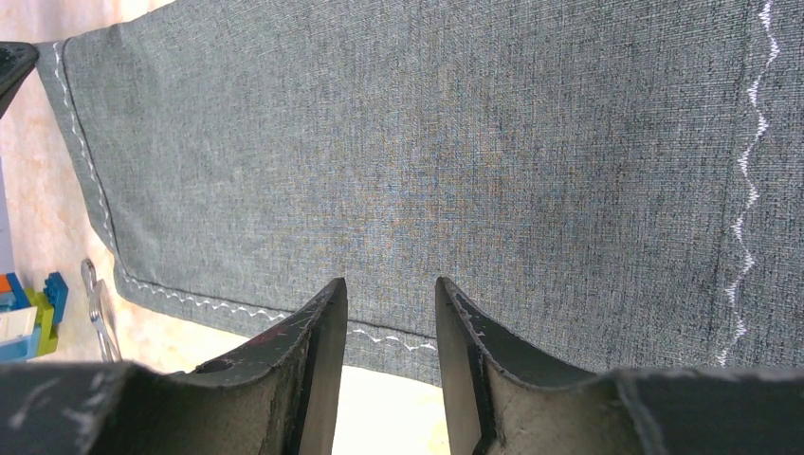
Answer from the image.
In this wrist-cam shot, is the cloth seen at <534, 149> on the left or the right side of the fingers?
Right

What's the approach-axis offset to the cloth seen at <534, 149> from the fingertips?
Approx. 61 millimetres

